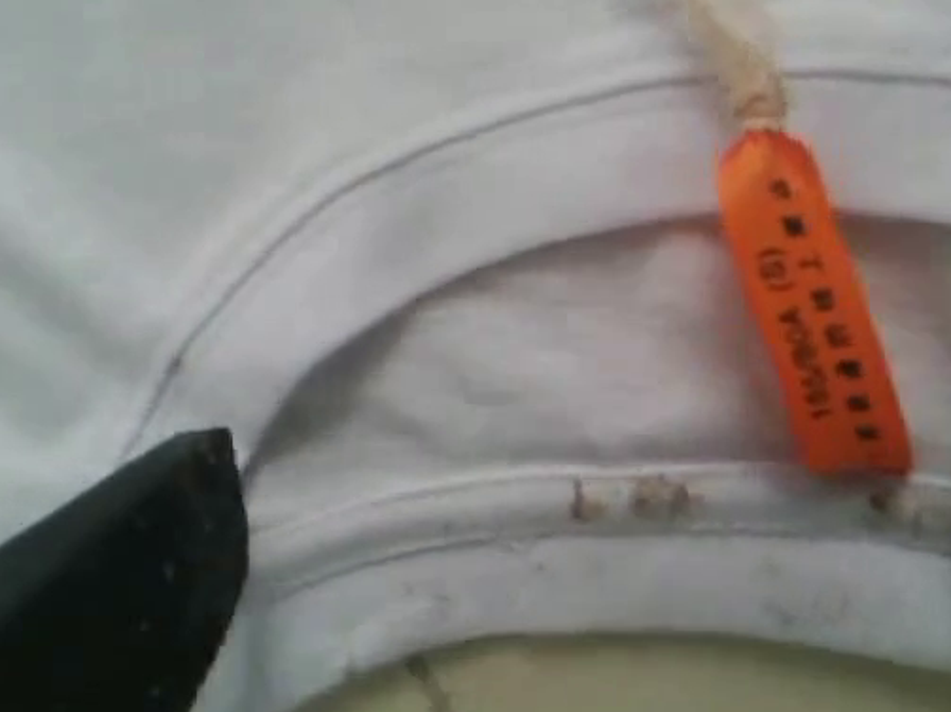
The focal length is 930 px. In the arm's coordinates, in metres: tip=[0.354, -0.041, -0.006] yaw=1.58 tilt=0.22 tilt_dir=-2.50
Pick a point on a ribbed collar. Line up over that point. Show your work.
Ribbed collar: at (560, 567)
Where the gripper would land: (610, 475)
Error right in the picture: about -0.006 m
Error up in the picture: about -0.013 m
Picture right, in the arm's axes = (cos(yaw), sin(yaw)) = (cos(1.58), sin(1.58)) = (-0.009, 1.000)
Picture up, in the arm's axes = (-sin(yaw), cos(yaw)) = (-1.000, -0.009)
Move = error right * picture right + error up * picture up = -0.006 * (-0.009, 1.000) + (-0.013) * (-1.000, -0.009) = (0.013, -0.006) m
Goal = tip + move = (0.354, -0.041) + (0.013, -0.006) = (0.367, -0.047) m
Distance to move = sqrt(0.013^2 + (-0.006)^2) = 0.014 m
Lined up to begin with (within 0.02 m)? 0.014 < 0.02, so yes
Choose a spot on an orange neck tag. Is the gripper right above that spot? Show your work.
Orange neck tag: at (812, 303)
Where the gripper would land: (610, 475)
Error right in the picture: about 0.024 m
Error up in the picture: about 0.027 m
Picture right, in the arm's axes = (cos(yaw), sin(yaw)) = (cos(1.58), sin(1.58)) = (-0.009, 1.000)
Picture up, in the arm's axes = (-sin(yaw), cos(yaw)) = (-1.000, -0.009)
Move = error right * picture right + error up * picture up = 0.024 * (-0.009, 1.000) + 0.027 * (-1.000, -0.009) = (-0.027, 0.024) m
Goal = tip + move = (0.354, -0.041) + (-0.027, 0.024) = (0.327, -0.017) m
Distance to move = sqrt((-0.027)^2 + 0.024^2) = 0.036 m
Lined up (within 0.02 m)? 0.036 >= 0.02, so no
